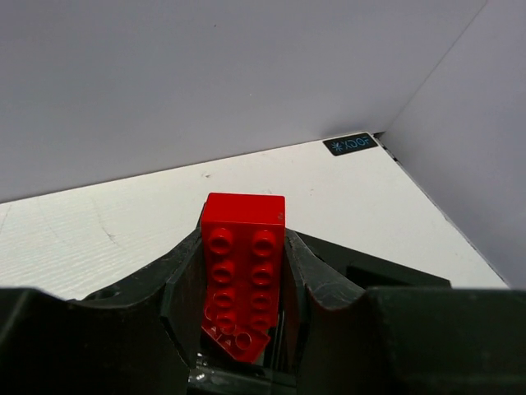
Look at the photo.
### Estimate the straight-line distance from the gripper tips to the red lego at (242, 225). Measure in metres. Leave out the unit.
0.031

